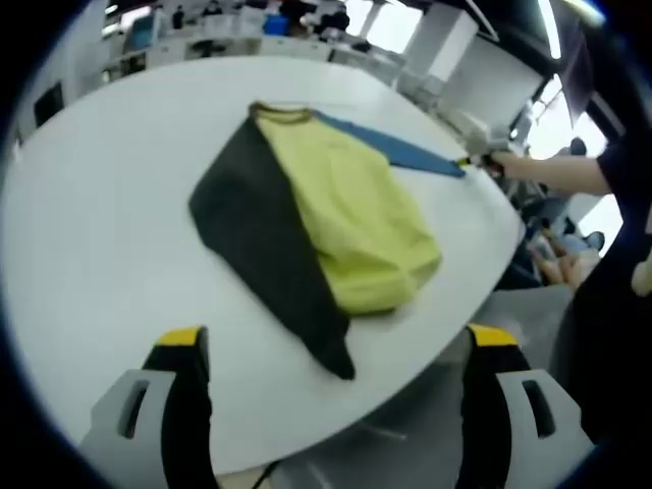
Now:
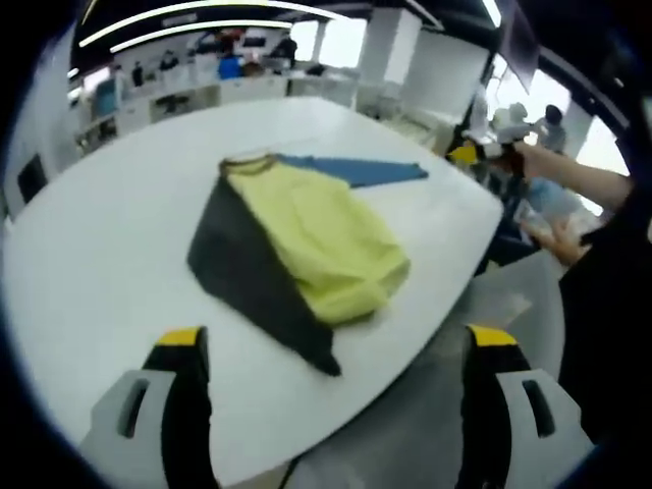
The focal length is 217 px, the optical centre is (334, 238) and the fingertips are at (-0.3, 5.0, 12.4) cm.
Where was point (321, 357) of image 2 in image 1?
[333, 348]
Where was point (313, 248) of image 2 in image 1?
[343, 218]
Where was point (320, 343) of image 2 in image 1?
[333, 333]
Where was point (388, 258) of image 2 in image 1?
[421, 248]
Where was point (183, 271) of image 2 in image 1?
[185, 214]
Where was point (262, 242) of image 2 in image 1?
[286, 199]
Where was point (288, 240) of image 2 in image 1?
[317, 203]
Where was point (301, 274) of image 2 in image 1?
[325, 245]
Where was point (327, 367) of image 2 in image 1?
[337, 361]
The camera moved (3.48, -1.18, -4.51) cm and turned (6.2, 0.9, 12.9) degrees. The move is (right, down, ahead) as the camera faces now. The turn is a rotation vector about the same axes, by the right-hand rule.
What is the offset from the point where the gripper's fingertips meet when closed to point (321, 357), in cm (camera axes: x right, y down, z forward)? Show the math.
Same point in image 1: (333, 348)
Lens distortion: too large to triangulate
Estimated depth ≈ 20.3 cm
Right of the camera ≈ -1.4 cm
Down from the camera ≈ 12.4 cm
From the fingertips = (right, down, depth) − fingertips = (-1.4, 12.4, 20.3) − (-0.3, 5.0, 12.4) = (-1.1, 7.4, 7.9) cm
Would the fingertips close on that exact spot? no
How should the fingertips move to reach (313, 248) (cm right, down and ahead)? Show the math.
Same point in image 1: (343, 218)
Lens distortion: small
Without the rotation = (343, 218) rotated by (-6.2, -0.9, -12.9) degrees = (338, 240)
Shift in x = 338 − 313 = 25 px
Pixels from centre = 338 − 334 = 4 px
Depth = (focal length × move right − pixels from centre × move ahead) ÷ shift = (217 × 3.48 − 4 × (-4.51)) ÷ 25 = (755.16 − (-18.04)) ÷ 25 = 773.2 ÷ 25 = 30.9 cm
Right of the camera = (x − centre x) × depth ÷ focal length = (313 − 334) × 30.9 ÷ 217 = -3.0 cm
Down from the camera = (y − centre y) × depth ÷ focal length = (248 − 238) × 30.9 ÷ 217 = 1.4 cm
From the fingertips = (right, down, depth) − fingertips = (-3.0, 1.4, 30.9) − (-0.3, 5.0, 12.4) = (-2.7, -3.6, 18.5) cm
Would the fingertips close on that exact spot? no
